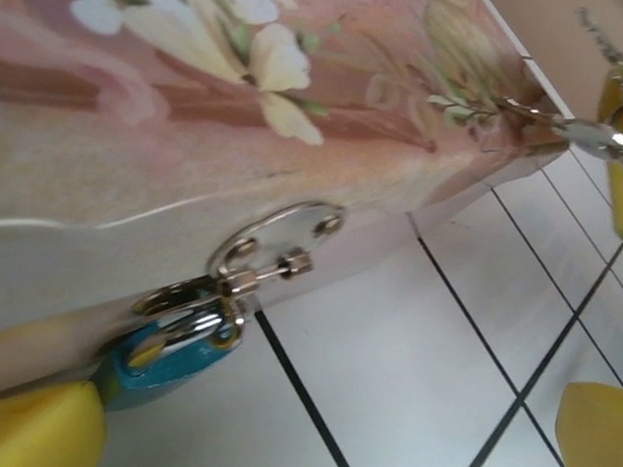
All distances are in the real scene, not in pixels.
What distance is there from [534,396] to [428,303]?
0.068 m

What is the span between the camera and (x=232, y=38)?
6.8 cm

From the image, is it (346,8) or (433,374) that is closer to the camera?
(346,8)

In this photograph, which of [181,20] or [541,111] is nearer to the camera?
[181,20]

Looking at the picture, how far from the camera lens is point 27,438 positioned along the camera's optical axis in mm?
74

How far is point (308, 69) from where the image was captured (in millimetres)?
75

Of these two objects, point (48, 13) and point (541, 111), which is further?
point (541, 111)

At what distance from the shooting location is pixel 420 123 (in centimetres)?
8.7

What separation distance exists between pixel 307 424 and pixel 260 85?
0.107 meters

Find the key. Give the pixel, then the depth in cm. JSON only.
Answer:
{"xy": [589, 137], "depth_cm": 10.3}

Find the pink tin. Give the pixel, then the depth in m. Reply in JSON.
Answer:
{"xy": [175, 109], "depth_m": 0.055}

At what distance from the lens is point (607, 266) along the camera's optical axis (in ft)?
1.161

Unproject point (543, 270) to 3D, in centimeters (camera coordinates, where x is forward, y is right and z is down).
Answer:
(28.5, 13.5, 2.2)

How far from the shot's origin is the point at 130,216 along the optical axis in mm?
48

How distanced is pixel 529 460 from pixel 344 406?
0.093 m

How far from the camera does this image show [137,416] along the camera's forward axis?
4.59 inches

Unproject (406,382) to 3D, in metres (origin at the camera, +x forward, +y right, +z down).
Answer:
(0.174, 0.033, 0.052)

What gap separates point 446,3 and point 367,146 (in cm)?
7.7

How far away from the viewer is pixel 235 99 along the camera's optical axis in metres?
0.062
